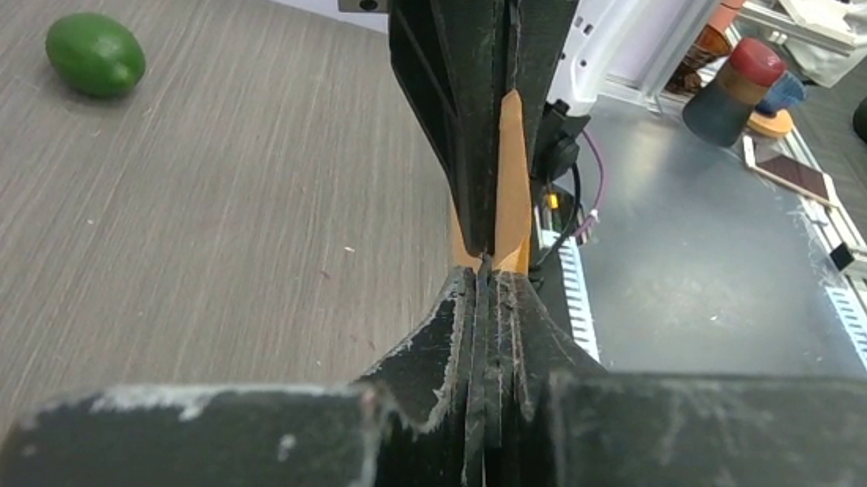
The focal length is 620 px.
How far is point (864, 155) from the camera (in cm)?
307.1
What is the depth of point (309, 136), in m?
0.61
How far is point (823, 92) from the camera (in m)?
3.47
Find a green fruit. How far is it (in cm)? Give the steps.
Position in the image: (93, 51)
Edge pixels: (66, 82), (122, 26)
Size in pixels = √((122 - 66)² + (82 - 26)²) = 79 px
Physical size ≈ 6.5 cm
Distance = focal length · physical size / size in pixels = 620 · 6.5 / 79 = 51.0 cm
